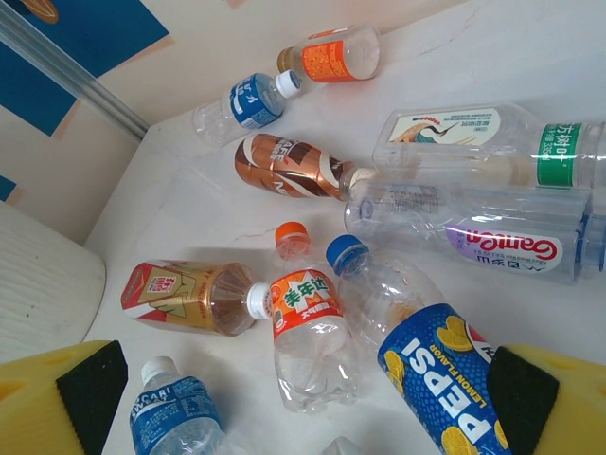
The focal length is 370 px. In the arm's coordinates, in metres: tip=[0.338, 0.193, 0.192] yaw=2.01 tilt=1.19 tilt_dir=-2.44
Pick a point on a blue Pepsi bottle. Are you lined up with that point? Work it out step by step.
Blue Pepsi bottle: pixel (441, 379)
Spot straight below the gripper: (443, 429)
Offset right in the picture ≈ 0.005 m
Offset up in the picture ≈ 0.022 m
Picture right, in the arm's axes = (cos(yaw), sin(yaw)) = (cos(2.01), sin(2.01)) = (-0.425, 0.905)
Picture up, in the arm's axes = (-sin(yaw), cos(yaw)) = (-0.905, -0.425)
Move = offset right × picture right + offset up × picture up = 0.005 × (-0.425, 0.905) + 0.022 × (-0.905, -0.425) = (-0.022, -0.005) m
Target = tip + move = (0.338, 0.193) + (-0.022, -0.005) = (0.316, 0.188) m
Length of the move = √((-0.022)² + (-0.005)²) = 0.023 m
Lined up (within 0.02 m)? 0.023 ≥ 0.02, so no
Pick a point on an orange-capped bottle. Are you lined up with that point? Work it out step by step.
Orange-capped bottle: pixel (312, 342)
Spot straight below the gripper: (443, 429)
Offset right in the picture ≈ -0.074 m
Offset up in the picture ≈ 0.057 m
Picture right, in the arm's axes = (cos(yaw), sin(yaw)) = (cos(2.01), sin(2.01)) = (-0.425, 0.905)
Picture up, in the arm's axes = (-sin(yaw), cos(yaw)) = (-0.905, -0.425)
Move = offset right × picture right + offset up × picture up = -0.074 × (-0.425, 0.905) + 0.057 × (-0.905, -0.425) = (-0.020, -0.091) m
Target = tip + move = (0.338, 0.193) + (-0.020, -0.091) = (0.318, 0.102) m
Length of the move = √((-0.020)² + (-0.091)²) = 0.093 m
Lined up (within 0.02 m)? 0.093 ≥ 0.02, so no
